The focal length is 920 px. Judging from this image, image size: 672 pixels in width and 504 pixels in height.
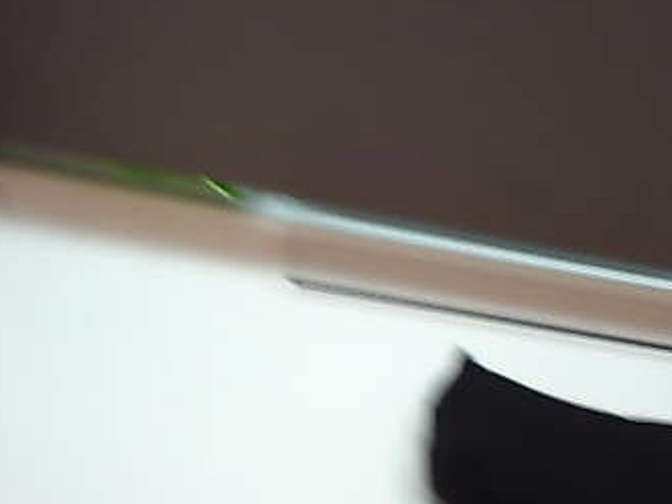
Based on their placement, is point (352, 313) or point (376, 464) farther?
point (352, 313)

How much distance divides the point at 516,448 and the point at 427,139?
1.115 ft

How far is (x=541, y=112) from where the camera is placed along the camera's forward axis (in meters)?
0.73

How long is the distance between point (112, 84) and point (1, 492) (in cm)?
43.3

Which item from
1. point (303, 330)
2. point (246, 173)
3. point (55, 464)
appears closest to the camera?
point (55, 464)

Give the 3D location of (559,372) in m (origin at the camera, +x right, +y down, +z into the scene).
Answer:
(0.146, 0.078, 0.590)

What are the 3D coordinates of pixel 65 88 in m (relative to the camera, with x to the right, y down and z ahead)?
(-0.210, -0.126, 0.750)

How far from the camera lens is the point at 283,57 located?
2.391 feet

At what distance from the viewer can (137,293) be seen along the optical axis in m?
0.58

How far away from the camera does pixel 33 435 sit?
422 millimetres

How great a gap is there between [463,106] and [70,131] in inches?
12.39

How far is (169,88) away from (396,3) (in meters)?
0.19

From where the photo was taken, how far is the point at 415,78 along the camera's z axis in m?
0.73

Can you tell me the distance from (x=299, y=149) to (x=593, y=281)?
27.1cm

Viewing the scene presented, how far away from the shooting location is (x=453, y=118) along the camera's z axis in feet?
2.43

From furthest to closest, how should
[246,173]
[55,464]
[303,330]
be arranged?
1. [246,173]
2. [303,330]
3. [55,464]

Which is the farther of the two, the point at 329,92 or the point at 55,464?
the point at 329,92

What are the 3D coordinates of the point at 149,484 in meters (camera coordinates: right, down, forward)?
(-0.082, 0.102, 0.402)

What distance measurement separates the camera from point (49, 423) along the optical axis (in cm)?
43.4

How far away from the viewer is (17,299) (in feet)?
1.79

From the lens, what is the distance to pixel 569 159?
0.75m

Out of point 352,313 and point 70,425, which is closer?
point 70,425

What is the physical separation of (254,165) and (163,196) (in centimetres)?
7.9
